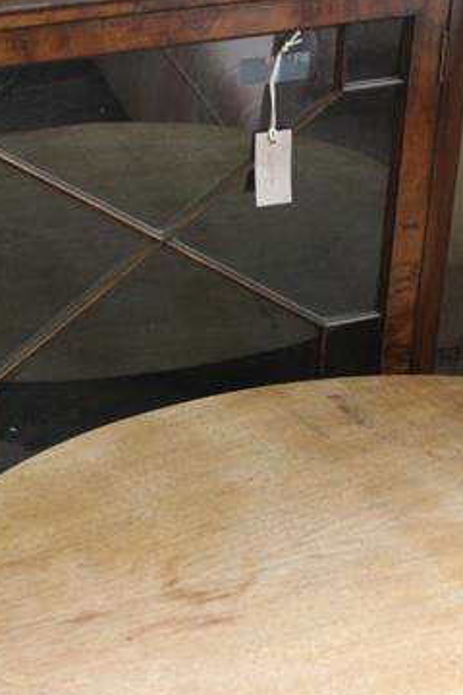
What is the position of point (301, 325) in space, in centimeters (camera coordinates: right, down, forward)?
(7, -2, 153)

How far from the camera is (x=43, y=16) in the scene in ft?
4.14

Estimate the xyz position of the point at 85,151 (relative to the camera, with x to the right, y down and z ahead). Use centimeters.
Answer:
(-13, -17, 135)

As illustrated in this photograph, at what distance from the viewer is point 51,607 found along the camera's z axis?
3.76 ft

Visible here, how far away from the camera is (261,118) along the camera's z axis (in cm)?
142

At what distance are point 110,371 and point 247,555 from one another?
32 centimetres

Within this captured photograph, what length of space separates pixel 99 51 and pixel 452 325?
0.94 metres

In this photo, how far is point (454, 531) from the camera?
1.24 metres

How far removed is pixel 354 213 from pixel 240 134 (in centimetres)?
15

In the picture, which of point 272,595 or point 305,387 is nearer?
point 272,595

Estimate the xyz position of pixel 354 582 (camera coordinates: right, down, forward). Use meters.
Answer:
(0.09, 0.18, 1.18)

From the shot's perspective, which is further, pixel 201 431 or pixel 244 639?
pixel 201 431

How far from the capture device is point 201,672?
109 centimetres

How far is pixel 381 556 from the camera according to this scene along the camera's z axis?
1209 millimetres

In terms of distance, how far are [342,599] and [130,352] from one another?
0.40 m

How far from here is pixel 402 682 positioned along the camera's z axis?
42.5 inches

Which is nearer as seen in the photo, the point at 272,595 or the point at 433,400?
the point at 272,595

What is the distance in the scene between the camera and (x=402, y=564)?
3.94ft

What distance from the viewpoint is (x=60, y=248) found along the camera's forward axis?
1378mm

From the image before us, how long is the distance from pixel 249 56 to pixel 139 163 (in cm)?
13

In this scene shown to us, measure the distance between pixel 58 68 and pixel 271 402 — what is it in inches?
13.9
